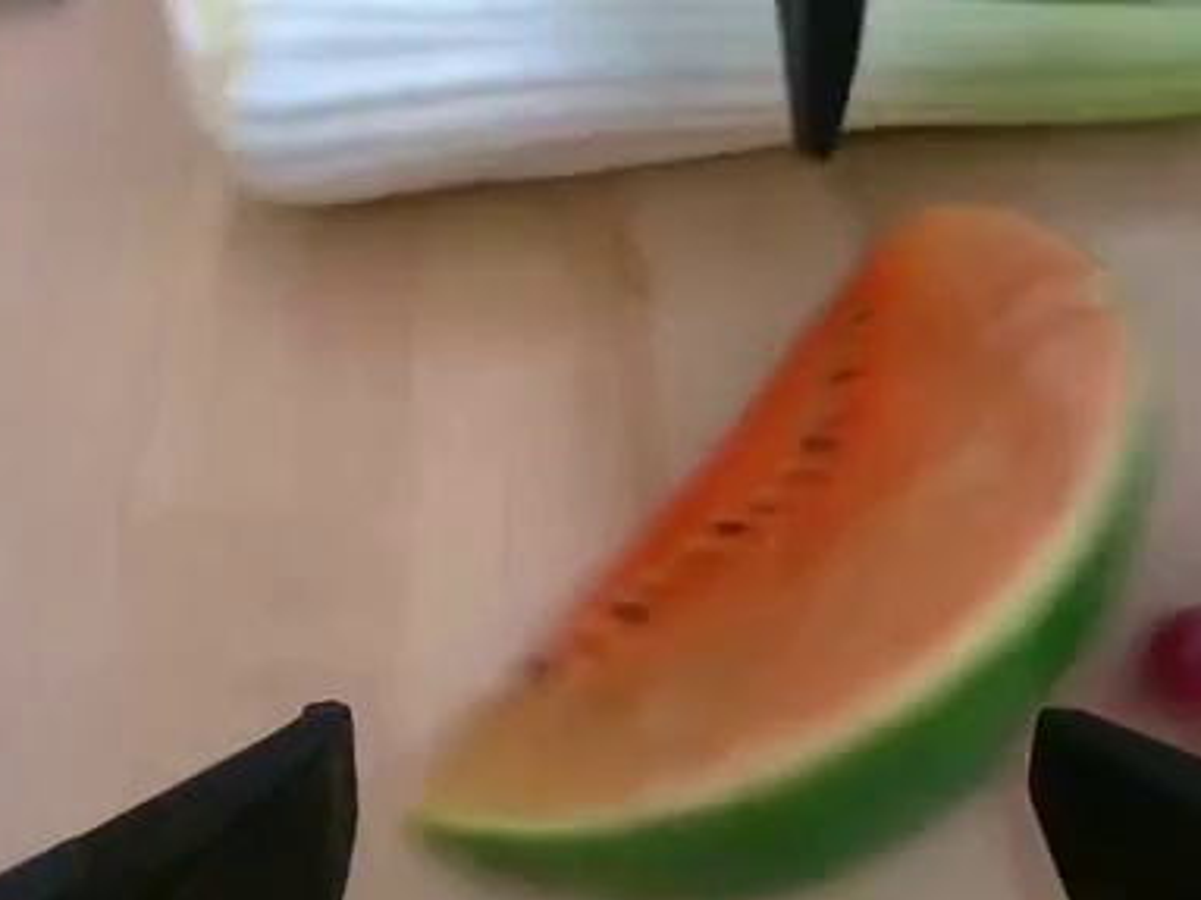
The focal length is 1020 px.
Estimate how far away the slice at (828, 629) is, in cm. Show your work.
Physical span ≈ 11.3 cm
Edges: (599, 896), (1109, 304)
Apparent span = sqrt((1109 - 599)^2 + (896 - 304)^2) = 781 px
Distance = focal length * physical span / apparent span = 1020 * 11.3 / 781 = 14.8 cm
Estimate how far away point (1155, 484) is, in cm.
18.2
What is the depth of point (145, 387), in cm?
18.4
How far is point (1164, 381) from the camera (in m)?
0.193
